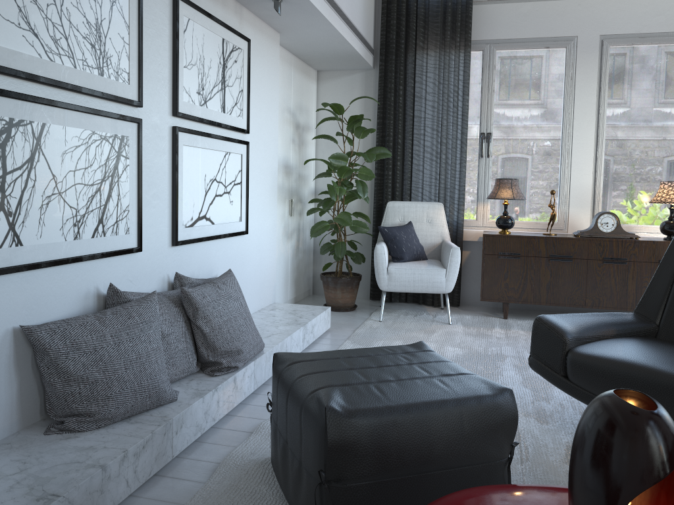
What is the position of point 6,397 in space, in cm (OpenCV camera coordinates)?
(-97, 49, 170)

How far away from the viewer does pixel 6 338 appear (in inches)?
66.9

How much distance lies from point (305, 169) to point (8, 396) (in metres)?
3.20

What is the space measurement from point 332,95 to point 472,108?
1.14m

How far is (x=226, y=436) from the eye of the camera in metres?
2.10

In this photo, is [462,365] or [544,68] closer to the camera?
[462,365]

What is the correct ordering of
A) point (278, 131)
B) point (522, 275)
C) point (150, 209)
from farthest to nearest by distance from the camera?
1. point (522, 275)
2. point (278, 131)
3. point (150, 209)

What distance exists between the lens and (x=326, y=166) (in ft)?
16.1

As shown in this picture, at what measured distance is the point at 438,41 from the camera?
4.46m

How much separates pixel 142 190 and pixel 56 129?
1.73 feet

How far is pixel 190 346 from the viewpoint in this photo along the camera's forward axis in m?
2.30

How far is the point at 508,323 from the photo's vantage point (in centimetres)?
404

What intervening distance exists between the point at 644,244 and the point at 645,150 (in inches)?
33.1

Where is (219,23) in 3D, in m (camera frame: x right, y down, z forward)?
(-0.58, -1.01, 2.87)

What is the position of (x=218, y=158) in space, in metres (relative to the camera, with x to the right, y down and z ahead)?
(-0.59, -0.35, 2.93)

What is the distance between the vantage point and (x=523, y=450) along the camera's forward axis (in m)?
2.03

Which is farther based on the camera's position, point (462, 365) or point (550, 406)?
point (462, 365)

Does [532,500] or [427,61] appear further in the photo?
[427,61]

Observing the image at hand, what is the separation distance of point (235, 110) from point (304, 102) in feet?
5.13

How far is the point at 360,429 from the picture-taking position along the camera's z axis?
4.63ft

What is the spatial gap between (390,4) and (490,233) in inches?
77.9

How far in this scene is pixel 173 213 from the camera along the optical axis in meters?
2.55

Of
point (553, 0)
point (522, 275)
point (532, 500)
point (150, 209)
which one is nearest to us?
point (532, 500)
